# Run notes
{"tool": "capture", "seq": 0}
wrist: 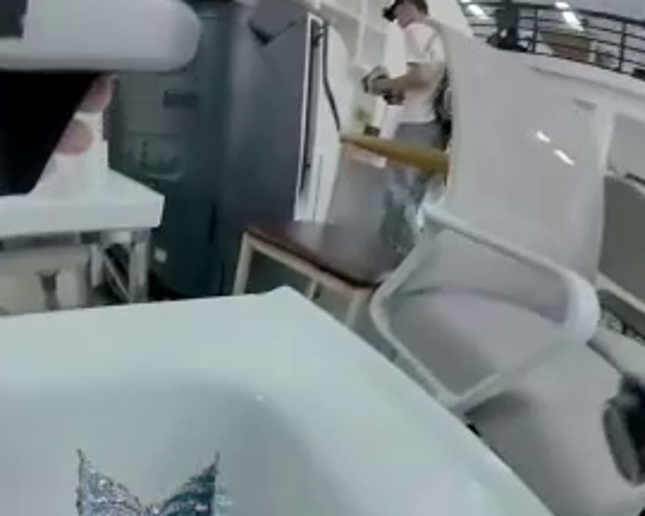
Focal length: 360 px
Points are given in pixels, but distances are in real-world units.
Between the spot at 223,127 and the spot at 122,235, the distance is 462 millimeters.
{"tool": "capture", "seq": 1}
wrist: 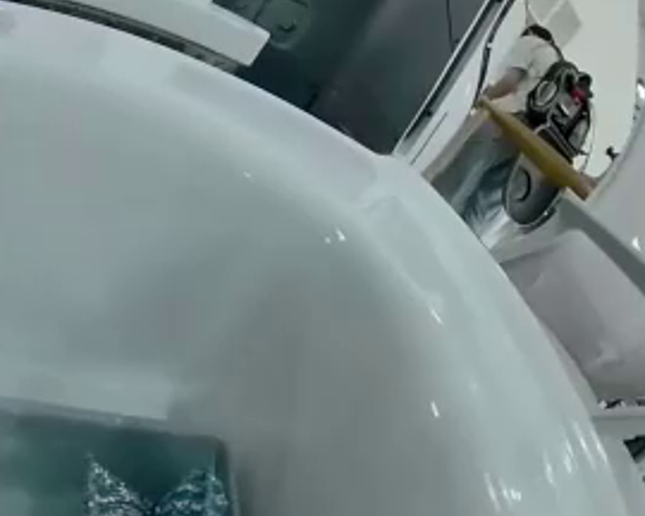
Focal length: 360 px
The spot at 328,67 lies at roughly 861 millimeters from the camera.
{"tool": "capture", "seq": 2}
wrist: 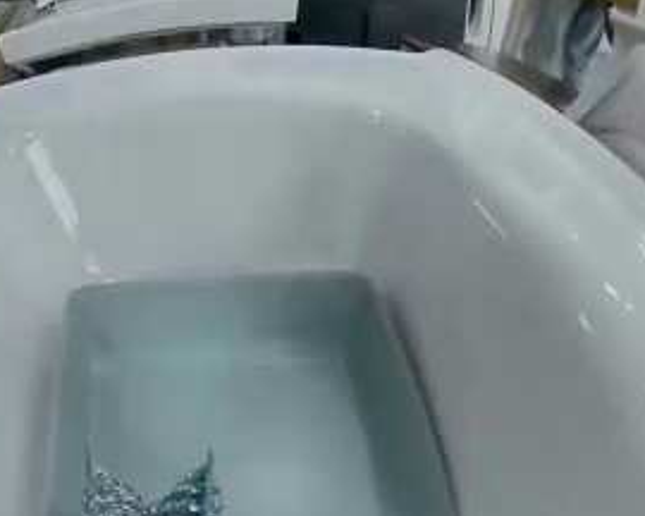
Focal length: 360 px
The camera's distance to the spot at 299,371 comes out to 194 millimeters.
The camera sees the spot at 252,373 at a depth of 185 millimeters.
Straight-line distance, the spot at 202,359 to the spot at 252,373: 28 millimeters.
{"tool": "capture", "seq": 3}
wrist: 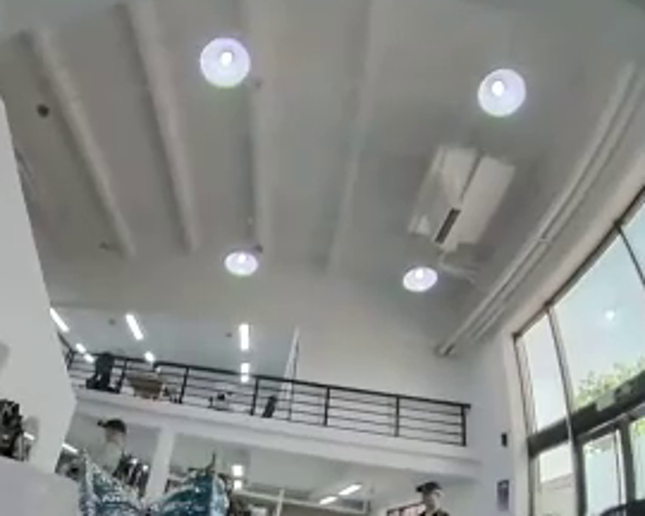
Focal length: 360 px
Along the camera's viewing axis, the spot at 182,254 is 7209 millimeters out.
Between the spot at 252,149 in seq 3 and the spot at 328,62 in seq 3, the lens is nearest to the spot at 328,62 in seq 3.
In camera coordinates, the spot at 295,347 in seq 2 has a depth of 200 millimeters.
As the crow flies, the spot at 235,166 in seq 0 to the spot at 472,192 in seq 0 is 614 millimeters.
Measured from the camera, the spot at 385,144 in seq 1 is 1052 millimeters away.
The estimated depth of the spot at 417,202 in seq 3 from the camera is 5376 millimeters.
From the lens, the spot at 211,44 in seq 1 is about 502 millimeters away.
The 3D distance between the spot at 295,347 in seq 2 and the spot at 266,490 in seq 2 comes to 79 millimeters.
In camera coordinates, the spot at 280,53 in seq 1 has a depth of 893 millimeters.
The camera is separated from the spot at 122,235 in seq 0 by 606 millimeters.
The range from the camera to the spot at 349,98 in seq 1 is 917 millimeters.
